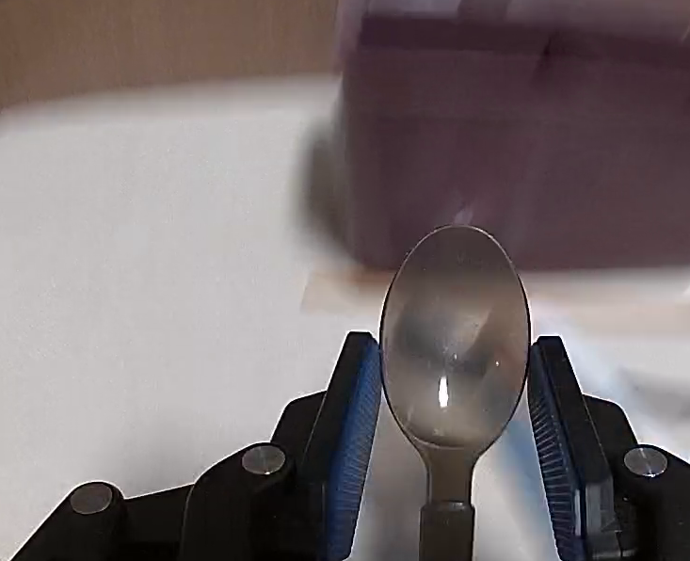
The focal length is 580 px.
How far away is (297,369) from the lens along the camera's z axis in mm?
224

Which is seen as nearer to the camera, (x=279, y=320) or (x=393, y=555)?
(x=393, y=555)

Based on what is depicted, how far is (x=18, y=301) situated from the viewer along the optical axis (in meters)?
0.242

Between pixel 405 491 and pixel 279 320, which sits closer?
pixel 405 491

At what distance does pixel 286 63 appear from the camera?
1.124ft

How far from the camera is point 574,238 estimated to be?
226mm

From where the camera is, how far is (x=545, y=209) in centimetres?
21.3

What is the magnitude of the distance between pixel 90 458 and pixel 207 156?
177 millimetres

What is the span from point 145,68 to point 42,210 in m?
0.115

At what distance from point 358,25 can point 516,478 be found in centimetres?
17.2

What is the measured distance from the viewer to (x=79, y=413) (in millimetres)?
208

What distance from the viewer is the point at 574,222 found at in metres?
0.218

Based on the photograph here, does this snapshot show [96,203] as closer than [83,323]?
No

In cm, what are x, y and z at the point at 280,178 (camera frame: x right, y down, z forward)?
(-3.4, -5.2, 29.8)

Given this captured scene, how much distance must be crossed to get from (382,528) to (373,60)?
153 millimetres

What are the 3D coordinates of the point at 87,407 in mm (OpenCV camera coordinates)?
(-103, 52, 210)

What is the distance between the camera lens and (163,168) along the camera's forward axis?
0.303 m
